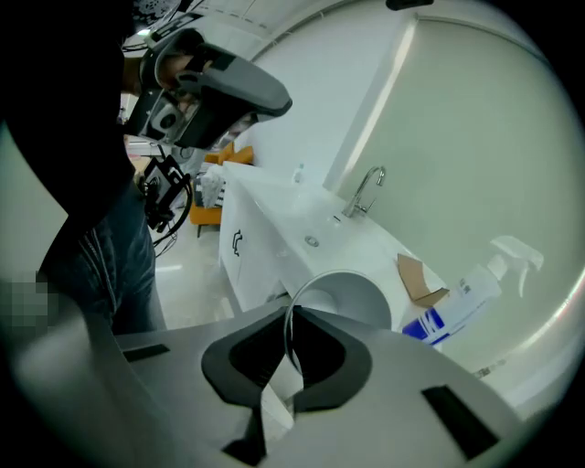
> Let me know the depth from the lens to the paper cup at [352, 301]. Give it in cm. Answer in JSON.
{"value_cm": 12.3}
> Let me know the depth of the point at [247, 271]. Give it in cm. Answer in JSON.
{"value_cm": 54.2}
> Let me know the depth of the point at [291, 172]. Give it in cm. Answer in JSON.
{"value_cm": 98.7}
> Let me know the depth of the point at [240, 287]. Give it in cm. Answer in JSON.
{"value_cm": 63.9}
